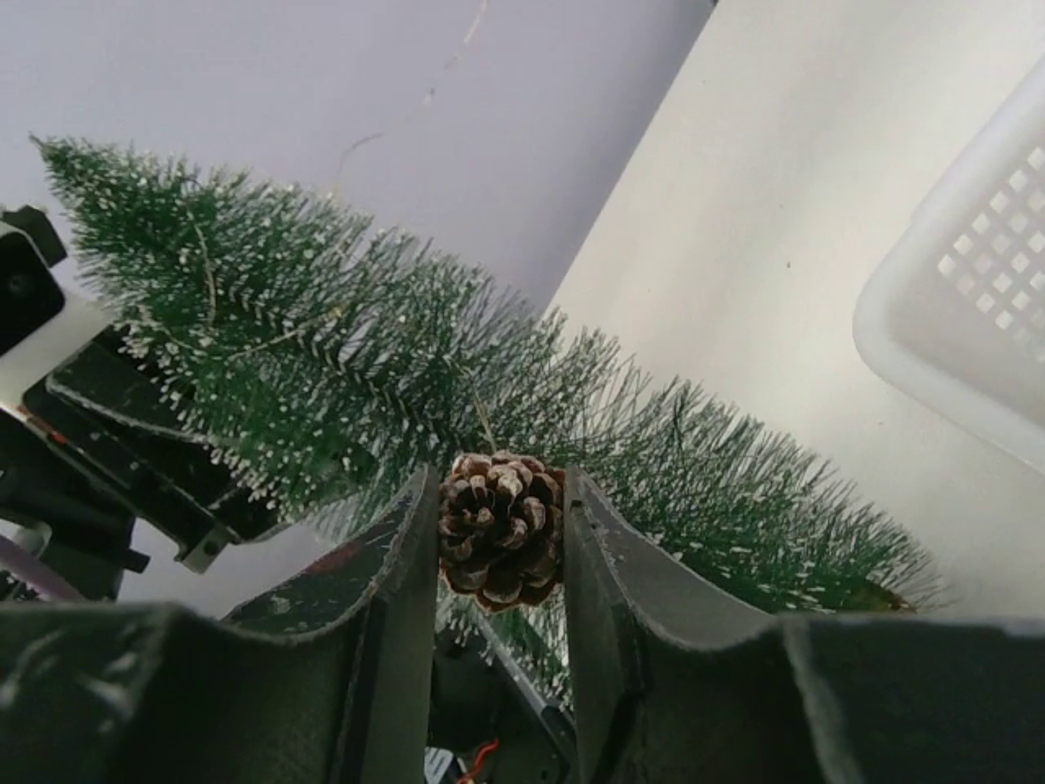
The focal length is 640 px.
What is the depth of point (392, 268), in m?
0.185
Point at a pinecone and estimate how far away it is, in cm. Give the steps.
Position in the image: (500, 536)
Endpoints: (500, 611), (503, 451)
Size in the image = sqrt((503 - 500)^2 + (611 - 451)^2) = 160 px
True size: about 3.6 cm
Distance from the camera = focal length * true size / size in the image = 640 * 3.6 / 160 = 14.4 cm
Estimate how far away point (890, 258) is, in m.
0.270
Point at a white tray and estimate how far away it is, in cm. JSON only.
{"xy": [980, 311], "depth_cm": 27.4}
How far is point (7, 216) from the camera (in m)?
0.232
